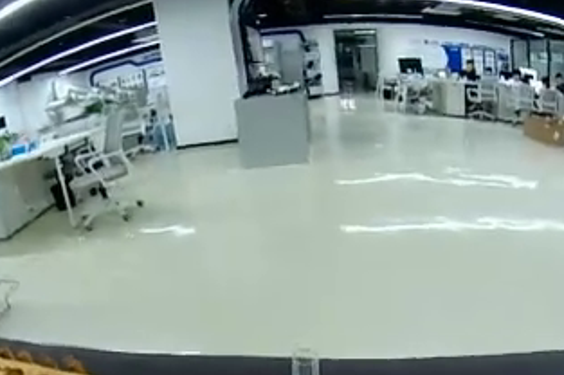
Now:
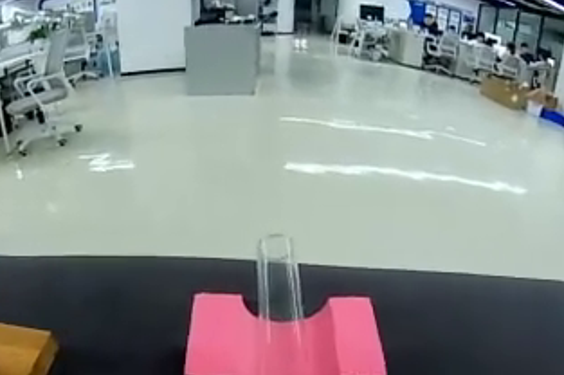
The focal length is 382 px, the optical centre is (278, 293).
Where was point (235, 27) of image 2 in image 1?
[282, 98]
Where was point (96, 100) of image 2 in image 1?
[155, 173]
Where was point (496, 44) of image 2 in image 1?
[532, 79]
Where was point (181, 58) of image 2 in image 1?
[233, 130]
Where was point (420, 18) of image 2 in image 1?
[458, 65]
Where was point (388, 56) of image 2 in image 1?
[432, 108]
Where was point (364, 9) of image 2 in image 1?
[403, 63]
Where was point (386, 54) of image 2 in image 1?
[430, 106]
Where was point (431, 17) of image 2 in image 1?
[468, 61]
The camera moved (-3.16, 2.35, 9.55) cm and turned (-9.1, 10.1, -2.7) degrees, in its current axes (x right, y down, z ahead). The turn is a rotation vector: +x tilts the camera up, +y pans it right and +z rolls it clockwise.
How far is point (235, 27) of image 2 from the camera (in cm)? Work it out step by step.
Same point in image 1: (282, 98)
Lens distortion: too large to triangulate
Depth by eye ~ 291.2 cm
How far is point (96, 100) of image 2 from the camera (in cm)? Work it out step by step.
Same point in image 1: (155, 173)
Lens distortion: too large to triangulate
Depth by eye ~ 332.2 cm
